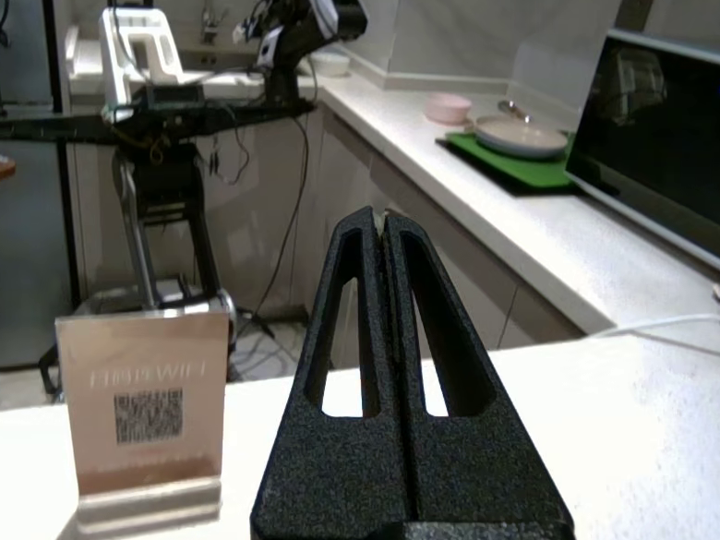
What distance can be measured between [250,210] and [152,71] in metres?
0.60

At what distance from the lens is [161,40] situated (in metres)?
1.30

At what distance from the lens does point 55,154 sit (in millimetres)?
1552

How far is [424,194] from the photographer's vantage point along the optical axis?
1194mm

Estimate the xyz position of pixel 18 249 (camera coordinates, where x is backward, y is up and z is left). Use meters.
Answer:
(-1.660, 0.057, 0.972)

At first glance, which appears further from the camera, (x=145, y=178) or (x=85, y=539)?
(x=145, y=178)

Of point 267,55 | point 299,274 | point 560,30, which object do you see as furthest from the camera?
point 299,274

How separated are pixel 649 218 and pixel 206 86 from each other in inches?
40.58

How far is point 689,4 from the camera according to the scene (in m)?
1.25

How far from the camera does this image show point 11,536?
383 mm

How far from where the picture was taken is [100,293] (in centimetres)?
171.6

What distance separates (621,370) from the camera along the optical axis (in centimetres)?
65.1

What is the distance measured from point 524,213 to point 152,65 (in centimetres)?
85.4

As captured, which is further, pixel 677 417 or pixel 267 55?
pixel 267 55

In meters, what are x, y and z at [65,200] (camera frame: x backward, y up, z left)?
(-1.639, 0.193, 0.825)

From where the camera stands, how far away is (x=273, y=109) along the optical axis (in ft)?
4.76

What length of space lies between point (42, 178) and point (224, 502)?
144.3 cm

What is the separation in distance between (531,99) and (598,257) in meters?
0.94

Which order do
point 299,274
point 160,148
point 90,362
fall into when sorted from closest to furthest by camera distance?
point 90,362
point 160,148
point 299,274

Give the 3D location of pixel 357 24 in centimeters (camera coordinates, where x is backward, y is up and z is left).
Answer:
(-119.0, 48.7, 0.5)

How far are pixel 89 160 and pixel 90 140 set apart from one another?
41.7 centimetres

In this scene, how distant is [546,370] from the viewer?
634 mm

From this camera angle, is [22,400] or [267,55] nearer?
[267,55]
